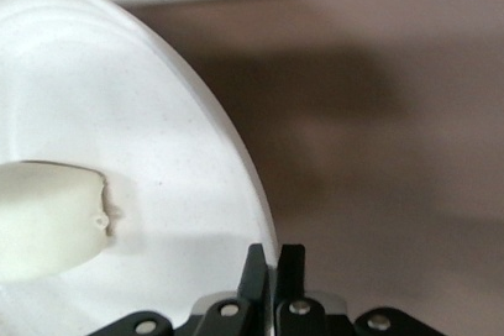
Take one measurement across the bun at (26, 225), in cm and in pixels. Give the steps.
Physical size: about 4.9 cm
Edge pixels: (20, 162), (32, 279)
Size in the image = sqrt((32 - 20)^2 + (279 - 162)^2) = 118 px
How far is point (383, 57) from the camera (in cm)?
17.7
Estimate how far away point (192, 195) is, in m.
0.182
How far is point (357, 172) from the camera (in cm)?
19.1
